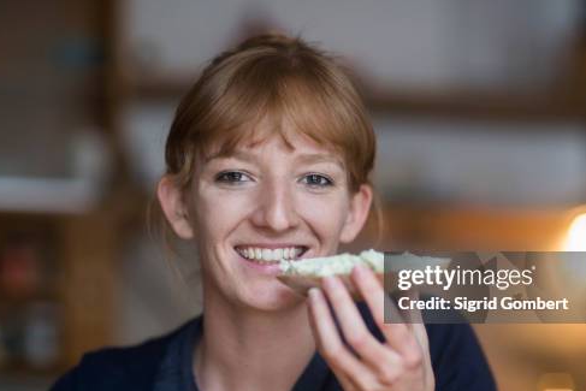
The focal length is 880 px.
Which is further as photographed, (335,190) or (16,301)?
(16,301)

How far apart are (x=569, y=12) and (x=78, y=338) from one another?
78.5 inches

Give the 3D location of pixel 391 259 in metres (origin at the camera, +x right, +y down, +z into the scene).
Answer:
(0.09, 0.06, 0.82)

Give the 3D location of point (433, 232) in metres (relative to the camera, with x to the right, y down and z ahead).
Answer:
(0.45, 0.12, 2.77)

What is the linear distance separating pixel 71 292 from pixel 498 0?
174 centimetres

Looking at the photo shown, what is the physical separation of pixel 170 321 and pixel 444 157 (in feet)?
3.54

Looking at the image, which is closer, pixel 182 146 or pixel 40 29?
pixel 182 146

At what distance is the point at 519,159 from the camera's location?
3.06 m

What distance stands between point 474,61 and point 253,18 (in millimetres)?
802

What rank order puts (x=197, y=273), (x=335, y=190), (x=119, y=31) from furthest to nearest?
(x=119, y=31)
(x=197, y=273)
(x=335, y=190)

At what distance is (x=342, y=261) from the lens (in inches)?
33.2

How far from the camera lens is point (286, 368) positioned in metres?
1.06

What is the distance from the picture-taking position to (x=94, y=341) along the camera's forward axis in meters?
2.67

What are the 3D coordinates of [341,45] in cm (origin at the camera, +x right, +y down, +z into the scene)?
(16, -50, 292)

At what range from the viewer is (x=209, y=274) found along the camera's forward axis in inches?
40.0

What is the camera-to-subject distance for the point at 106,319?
267cm

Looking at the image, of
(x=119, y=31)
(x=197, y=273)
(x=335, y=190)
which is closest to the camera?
(x=335, y=190)

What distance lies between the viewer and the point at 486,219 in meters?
2.80

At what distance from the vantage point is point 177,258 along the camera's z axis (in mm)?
1204

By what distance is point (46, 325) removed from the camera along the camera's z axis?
2.73 m

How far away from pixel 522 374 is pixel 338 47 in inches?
48.6

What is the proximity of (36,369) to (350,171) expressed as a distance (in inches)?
77.6

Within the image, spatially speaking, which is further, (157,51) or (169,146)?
(157,51)
